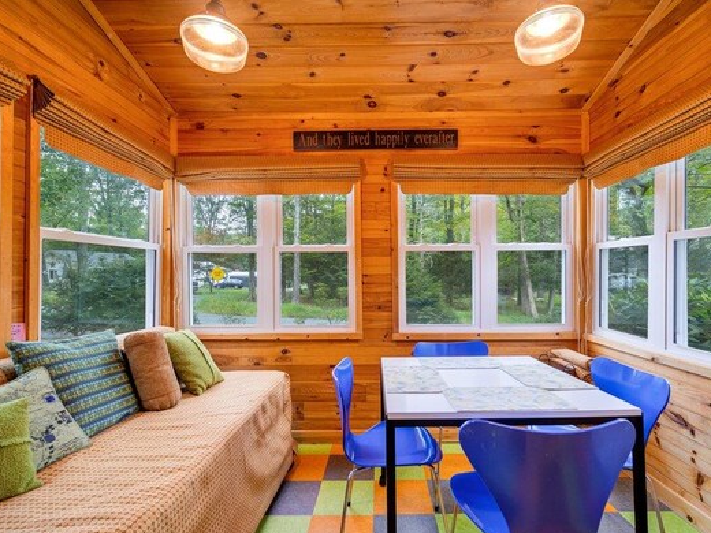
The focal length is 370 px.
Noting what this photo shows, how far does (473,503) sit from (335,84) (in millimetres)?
2645

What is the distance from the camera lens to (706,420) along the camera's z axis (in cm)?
175

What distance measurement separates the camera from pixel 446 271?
2.99 metres

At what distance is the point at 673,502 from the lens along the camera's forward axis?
1.94 m

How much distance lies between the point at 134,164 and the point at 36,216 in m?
0.75

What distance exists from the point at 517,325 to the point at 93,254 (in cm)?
307

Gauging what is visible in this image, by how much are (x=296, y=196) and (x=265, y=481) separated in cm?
204

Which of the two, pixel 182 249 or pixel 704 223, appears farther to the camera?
pixel 182 249

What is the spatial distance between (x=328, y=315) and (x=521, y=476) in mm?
2138

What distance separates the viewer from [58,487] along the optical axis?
4.26 ft

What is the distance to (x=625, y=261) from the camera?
2492 mm

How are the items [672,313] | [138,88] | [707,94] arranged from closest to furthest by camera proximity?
[707,94], [672,313], [138,88]

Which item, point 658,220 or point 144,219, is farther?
point 144,219

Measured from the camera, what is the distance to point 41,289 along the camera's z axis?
6.60ft

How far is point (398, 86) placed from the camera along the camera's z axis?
2688 mm

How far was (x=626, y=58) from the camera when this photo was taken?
2.28 meters

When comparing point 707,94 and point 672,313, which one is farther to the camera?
point 672,313

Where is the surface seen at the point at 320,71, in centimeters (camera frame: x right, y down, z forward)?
(-24, -137, 258)

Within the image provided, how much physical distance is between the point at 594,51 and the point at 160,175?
3147 millimetres

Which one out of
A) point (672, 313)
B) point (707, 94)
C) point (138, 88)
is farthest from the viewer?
point (138, 88)

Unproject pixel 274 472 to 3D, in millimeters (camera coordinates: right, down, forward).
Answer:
(-448, 1151, 2099)

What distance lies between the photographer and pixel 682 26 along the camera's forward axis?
6.32 feet

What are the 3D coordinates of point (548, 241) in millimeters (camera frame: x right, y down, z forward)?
(1611, -211, 2941)
